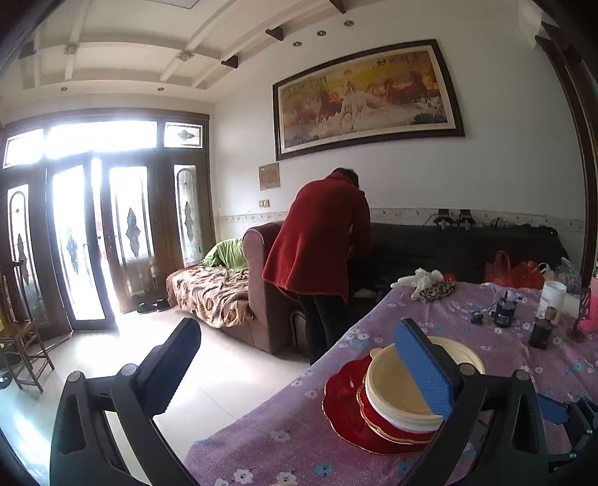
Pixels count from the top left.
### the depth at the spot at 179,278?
The depth is 223 centimeters.

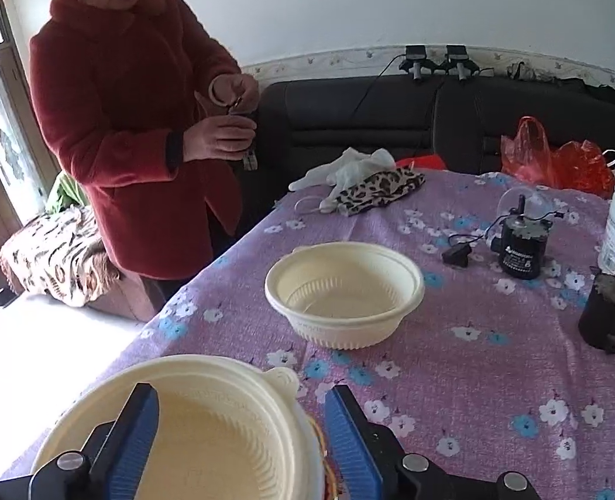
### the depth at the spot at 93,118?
The depth is 56 centimeters.

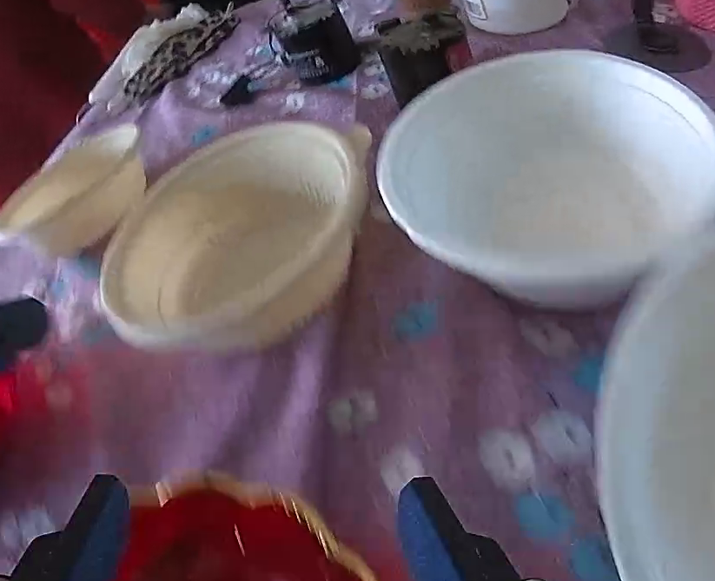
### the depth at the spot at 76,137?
The depth is 57 centimeters.

